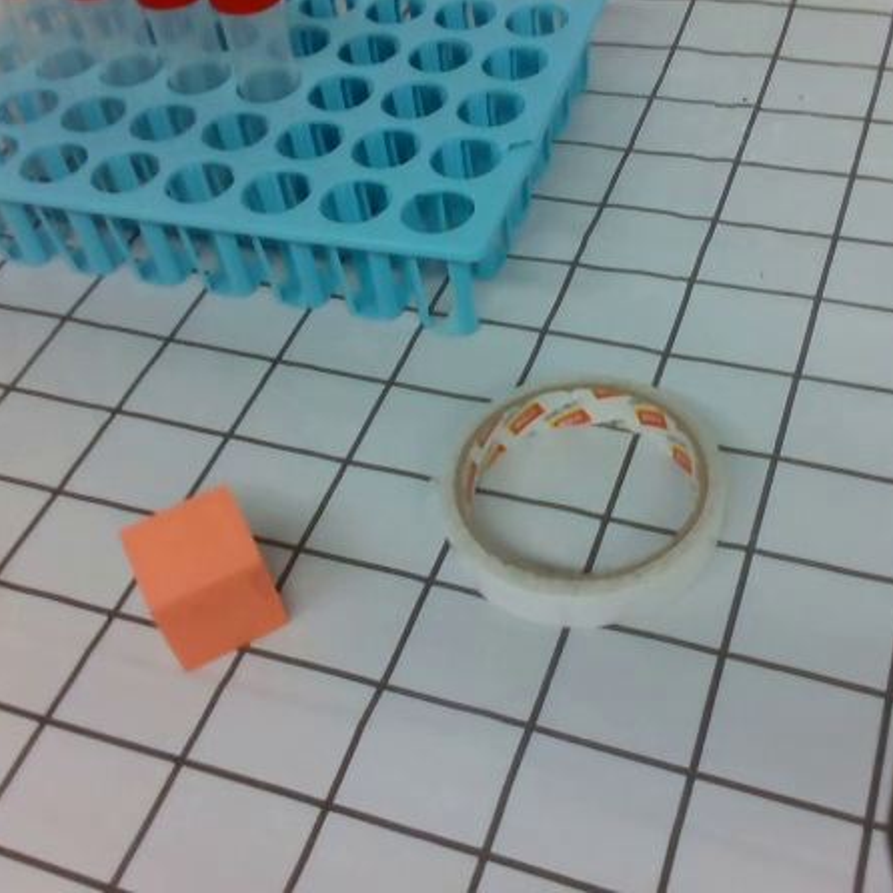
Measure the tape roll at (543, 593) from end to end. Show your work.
True size ≈ 9.2 cm
Edges: (441, 503), (723, 503)
Size in the image = 723 - 441 = 282 px
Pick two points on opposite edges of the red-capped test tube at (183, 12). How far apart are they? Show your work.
True size ≈ 2.6 cm
Edges: (147, 21), (210, 7)
Size in the image = √((210 - 147)² + (21 - 7)²) = 65 px
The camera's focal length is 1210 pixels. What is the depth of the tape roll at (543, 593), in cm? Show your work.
Distance from the camera = focal length × true size / size in the image = 1210 × 9.2 / 282 = 39.5 cm
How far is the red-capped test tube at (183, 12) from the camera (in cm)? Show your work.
Distance from the camera = focal length × true size / size in the image = 1210 × 2.6 / 65 = 48.4 cm
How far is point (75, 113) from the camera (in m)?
0.522
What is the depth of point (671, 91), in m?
0.565
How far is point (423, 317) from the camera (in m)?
0.479
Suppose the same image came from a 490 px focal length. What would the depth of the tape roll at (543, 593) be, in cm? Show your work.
Distance from the camera = focal length × true size / size in the image = 490 × 9.2 / 282 = 16.0 cm
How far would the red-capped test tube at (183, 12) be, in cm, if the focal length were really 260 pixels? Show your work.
Distance from the camera = focal length × true size / size in the image = 260 × 2.6 / 65 = 10.4 cm
